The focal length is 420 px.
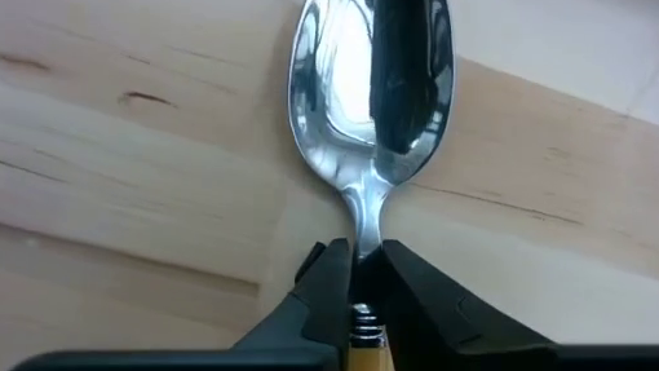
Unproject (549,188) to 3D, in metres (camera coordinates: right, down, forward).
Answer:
(0.060, 0.001, 0.113)

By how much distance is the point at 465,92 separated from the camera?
4.41 inches

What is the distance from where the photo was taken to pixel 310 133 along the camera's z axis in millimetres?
102

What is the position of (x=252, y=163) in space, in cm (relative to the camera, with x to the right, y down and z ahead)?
(-1.9, -0.6, 10.6)

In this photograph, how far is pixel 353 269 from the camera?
10.2 centimetres

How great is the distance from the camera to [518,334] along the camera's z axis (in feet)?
0.202

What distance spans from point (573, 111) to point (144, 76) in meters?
0.114

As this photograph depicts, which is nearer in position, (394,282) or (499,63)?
(394,282)

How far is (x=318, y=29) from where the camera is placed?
0.338 feet

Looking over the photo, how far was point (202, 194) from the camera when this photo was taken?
10.4 cm

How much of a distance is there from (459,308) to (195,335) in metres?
0.065

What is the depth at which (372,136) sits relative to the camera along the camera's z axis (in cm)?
10.3

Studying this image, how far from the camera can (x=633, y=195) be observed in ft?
0.376

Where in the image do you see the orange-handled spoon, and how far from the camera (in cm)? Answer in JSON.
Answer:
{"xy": [372, 91], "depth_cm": 10.4}

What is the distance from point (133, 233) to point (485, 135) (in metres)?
0.093

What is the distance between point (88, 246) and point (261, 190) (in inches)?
1.71

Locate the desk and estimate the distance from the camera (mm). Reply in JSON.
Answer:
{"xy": [76, 155], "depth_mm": 102}
